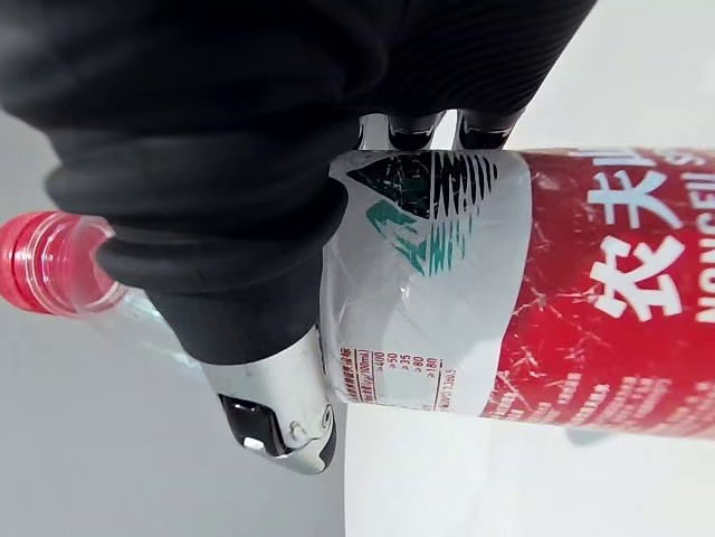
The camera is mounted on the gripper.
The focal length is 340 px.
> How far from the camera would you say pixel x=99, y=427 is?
approx. 0.471 meters
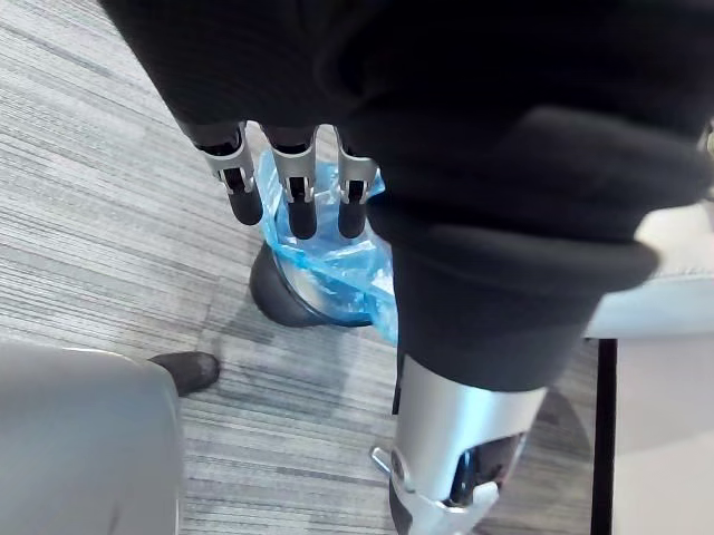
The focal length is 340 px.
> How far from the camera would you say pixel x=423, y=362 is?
approx. 0.078 meters
